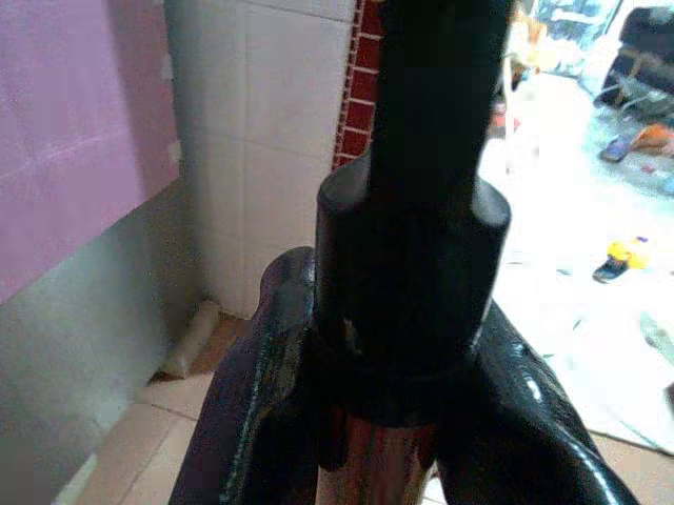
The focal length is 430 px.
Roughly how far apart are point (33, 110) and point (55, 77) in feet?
0.156

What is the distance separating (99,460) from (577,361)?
1151mm

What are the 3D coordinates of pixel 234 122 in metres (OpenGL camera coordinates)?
(-0.199, 0.243, -0.818)

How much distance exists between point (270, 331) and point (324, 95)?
73.3 centimetres

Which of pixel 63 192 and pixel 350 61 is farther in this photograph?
pixel 350 61

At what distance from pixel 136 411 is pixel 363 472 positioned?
0.941 metres

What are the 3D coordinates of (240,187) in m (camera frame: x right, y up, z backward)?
(-0.203, 0.129, -0.890)

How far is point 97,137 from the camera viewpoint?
550 mm

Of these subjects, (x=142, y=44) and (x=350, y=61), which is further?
(x=350, y=61)

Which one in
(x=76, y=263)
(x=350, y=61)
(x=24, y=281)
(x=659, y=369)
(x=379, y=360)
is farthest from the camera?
(x=659, y=369)

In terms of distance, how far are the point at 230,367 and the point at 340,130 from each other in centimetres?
74.1

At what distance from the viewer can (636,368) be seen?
1.162 metres

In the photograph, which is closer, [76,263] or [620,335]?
[76,263]

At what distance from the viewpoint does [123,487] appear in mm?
764

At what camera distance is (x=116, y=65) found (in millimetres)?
554

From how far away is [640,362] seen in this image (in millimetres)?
1187

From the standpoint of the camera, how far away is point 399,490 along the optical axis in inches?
2.96

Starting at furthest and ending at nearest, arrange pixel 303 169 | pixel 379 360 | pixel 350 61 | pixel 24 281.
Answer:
pixel 303 169
pixel 350 61
pixel 24 281
pixel 379 360

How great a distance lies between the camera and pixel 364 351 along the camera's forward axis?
0.058 meters

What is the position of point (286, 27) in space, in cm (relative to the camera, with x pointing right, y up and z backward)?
(-8.4, 36.4, -70.1)

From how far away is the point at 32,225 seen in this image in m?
0.482

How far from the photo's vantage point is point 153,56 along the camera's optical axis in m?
0.625

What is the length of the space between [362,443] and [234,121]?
82.4cm
